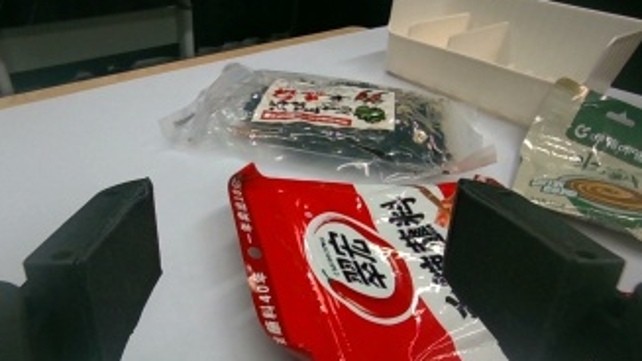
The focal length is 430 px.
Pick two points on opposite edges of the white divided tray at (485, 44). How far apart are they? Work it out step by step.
Actual size ≈ 23.5 cm
Edge pixels: (389, 32), (614, 79)
Size in the image = √((614 - 389)² + (79 - 32)²) = 230 px
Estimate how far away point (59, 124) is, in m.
0.38
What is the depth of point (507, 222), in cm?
8.9
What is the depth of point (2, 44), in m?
1.47
